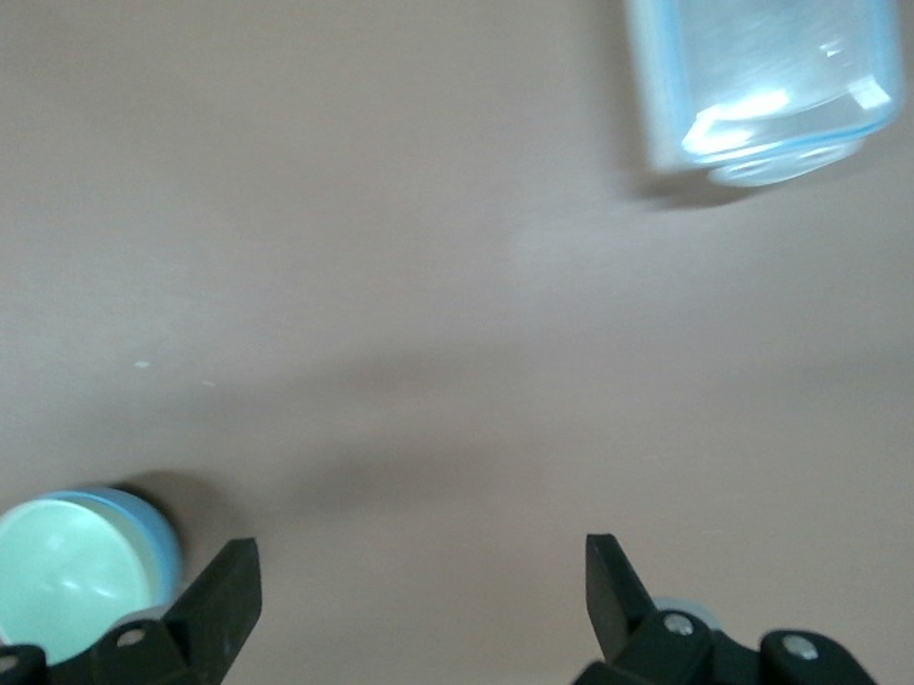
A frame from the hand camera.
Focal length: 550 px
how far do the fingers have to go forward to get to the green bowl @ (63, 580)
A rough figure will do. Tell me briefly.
25 centimetres ahead.
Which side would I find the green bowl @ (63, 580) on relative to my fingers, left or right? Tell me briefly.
left
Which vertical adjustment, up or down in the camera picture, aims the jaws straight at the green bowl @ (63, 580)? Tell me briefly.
It has to go down to point at the green bowl @ (63, 580).
